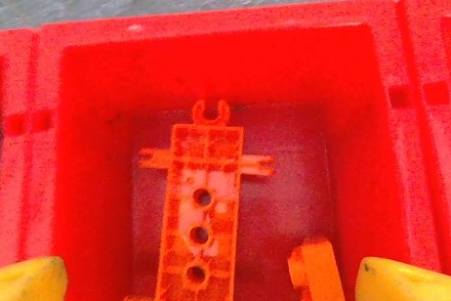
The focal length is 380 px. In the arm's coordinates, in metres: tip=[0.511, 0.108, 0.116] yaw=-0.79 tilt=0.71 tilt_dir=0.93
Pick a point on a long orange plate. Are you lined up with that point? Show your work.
Long orange plate: at (199, 238)
Spot straight below the gripper: (232, 258)
Offset right in the picture ≈ -0.013 m
Offset up in the picture ≈ 0.008 m
Picture right, in the arm's axes = (cos(yaw), sin(yaw)) = (cos(-0.79), sin(-0.79)) = (0.704, -0.710)
Picture up, in the arm's axes = (-sin(yaw), cos(yaw)) = (0.710, 0.704)
Move = offset right * picture right + offset up * picture up = -0.013 * (0.704, -0.710) + 0.008 * (0.710, 0.704) = (-0.003, 0.015) m
Target = tip + move = (0.511, 0.108) + (-0.003, 0.015) = (0.508, 0.123) m
Distance to move = sqrt((-0.003)^2 + 0.015^2) = 0.015 m
Lined up (within 0.02 m)? 0.015 < 0.02, so yes
